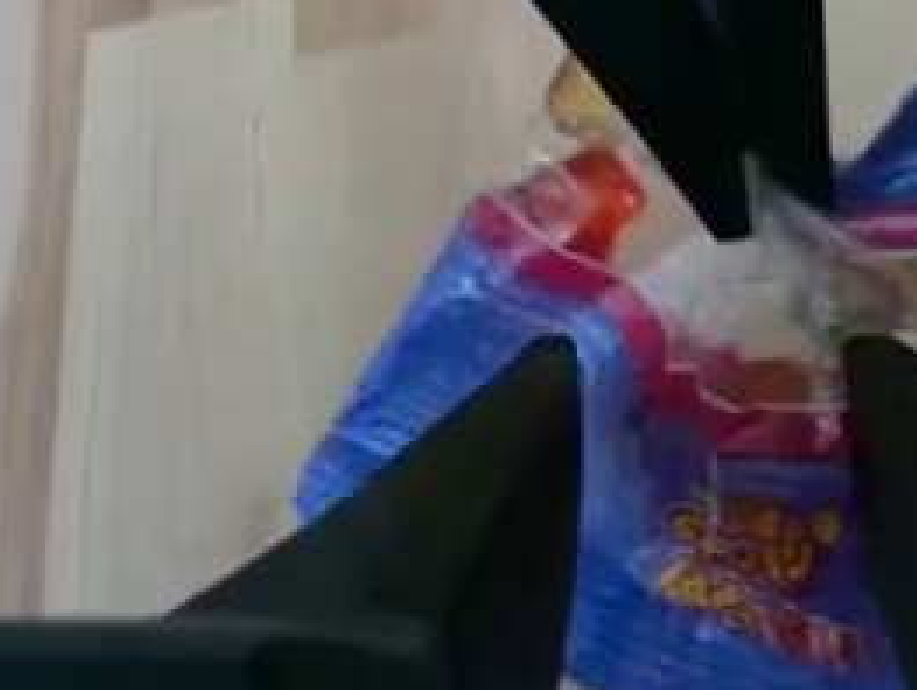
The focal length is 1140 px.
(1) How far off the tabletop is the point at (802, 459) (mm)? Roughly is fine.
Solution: The point at (802, 459) is 62 mm above the tabletop.
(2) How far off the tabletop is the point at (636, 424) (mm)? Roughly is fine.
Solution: The point at (636, 424) is 61 mm above the tabletop.
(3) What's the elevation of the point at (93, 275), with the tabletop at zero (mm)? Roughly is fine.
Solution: The point at (93, 275) is 0 mm above the tabletop.
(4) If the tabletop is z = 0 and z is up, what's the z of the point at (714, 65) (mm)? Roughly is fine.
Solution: Relative to the tabletop, the height of the point at (714, 65) is 85 mm.
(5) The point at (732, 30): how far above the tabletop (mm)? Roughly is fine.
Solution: The point at (732, 30) is 89 mm above the tabletop.
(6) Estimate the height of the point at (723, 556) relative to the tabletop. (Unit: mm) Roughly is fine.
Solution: Measured up from the tabletop, the point at (723, 556) is at 56 mm.
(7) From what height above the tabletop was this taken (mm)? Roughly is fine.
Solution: The camera is 165 mm above the tabletop.
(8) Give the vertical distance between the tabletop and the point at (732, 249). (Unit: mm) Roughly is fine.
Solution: The point at (732, 249) is 70 mm above the tabletop.
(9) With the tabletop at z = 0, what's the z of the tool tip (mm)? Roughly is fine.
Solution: To bring its tips level with the tabletop, the hand must descend 62 mm.
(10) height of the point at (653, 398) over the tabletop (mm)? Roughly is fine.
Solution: The point at (653, 398) is 62 mm above the tabletop.
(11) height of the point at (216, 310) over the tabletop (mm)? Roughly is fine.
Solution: Relative to the tabletop, the height of the point at (216, 310) is 0 mm.
